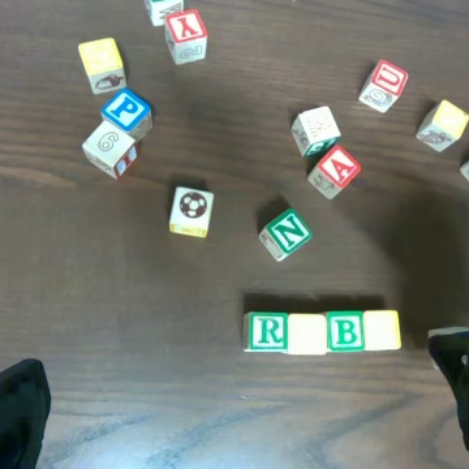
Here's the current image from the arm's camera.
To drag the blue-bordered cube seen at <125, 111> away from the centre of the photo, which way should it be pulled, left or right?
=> left
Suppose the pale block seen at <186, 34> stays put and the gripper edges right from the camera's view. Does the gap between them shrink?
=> no
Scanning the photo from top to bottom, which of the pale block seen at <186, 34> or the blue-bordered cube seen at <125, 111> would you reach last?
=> the blue-bordered cube
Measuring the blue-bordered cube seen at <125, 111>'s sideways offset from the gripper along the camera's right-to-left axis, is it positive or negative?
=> positive
